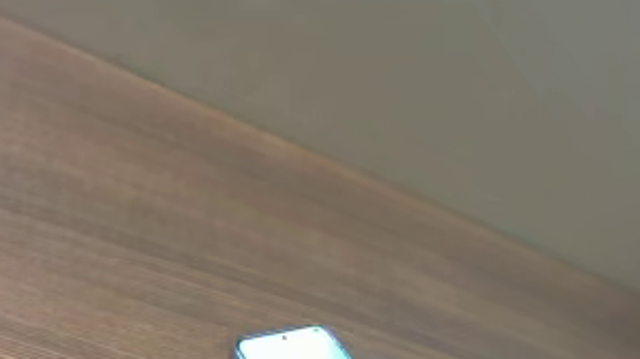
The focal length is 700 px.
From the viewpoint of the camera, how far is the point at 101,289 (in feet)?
1.180

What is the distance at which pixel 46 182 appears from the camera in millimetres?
415

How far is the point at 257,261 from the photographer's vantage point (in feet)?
1.477

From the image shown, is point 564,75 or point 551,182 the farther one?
point 551,182

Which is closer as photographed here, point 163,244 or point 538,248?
point 163,244

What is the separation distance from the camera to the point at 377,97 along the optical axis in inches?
24.54

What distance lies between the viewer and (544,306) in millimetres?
605

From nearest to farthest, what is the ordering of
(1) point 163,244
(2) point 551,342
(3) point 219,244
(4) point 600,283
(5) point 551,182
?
(1) point 163,244, (3) point 219,244, (2) point 551,342, (5) point 551,182, (4) point 600,283

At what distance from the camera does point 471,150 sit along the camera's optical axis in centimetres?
65.4

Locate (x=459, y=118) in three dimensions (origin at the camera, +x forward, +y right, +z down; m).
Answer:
(0.636, 0.127, -0.055)

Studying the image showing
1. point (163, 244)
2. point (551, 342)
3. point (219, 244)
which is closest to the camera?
point (163, 244)

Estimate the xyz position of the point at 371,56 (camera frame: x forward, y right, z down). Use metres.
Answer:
(0.604, 0.044, -0.105)

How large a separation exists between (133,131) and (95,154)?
0.053m

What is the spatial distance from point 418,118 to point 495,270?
15.4 centimetres

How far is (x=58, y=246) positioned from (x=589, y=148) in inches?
19.41

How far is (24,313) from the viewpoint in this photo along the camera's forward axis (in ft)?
1.060

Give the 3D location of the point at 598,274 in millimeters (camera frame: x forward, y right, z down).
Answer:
(734, 300, 103)

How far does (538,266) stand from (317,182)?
24.7 cm

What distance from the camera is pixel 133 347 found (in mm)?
337

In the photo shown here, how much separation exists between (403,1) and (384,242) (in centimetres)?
20.0

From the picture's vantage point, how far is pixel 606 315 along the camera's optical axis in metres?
0.657

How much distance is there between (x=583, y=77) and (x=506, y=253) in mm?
176
